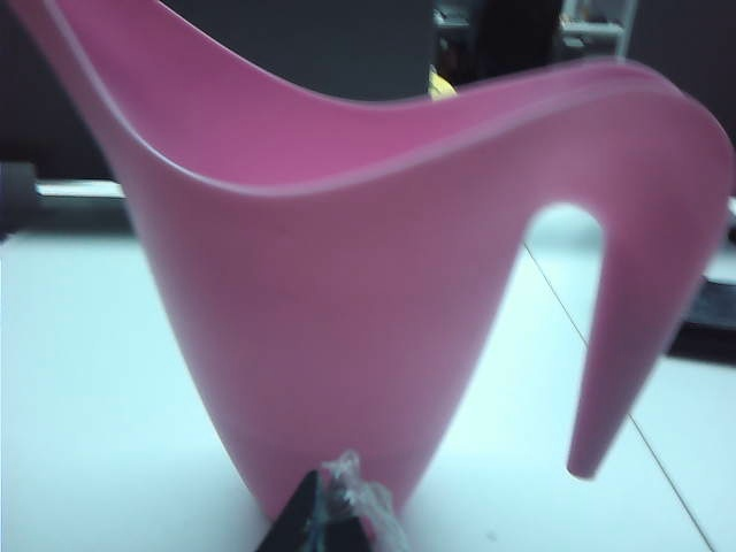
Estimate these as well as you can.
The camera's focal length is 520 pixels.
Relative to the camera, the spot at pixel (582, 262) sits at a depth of 52.7 cm.
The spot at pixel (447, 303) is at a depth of 16.8 cm.
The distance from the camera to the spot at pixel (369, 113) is 24.3 cm.
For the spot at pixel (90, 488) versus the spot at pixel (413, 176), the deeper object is the spot at pixel (90, 488).
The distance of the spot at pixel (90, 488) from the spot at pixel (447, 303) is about 22.6 cm.
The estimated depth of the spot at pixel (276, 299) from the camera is 16.2 cm.
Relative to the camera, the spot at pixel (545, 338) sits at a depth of 40.8 cm.
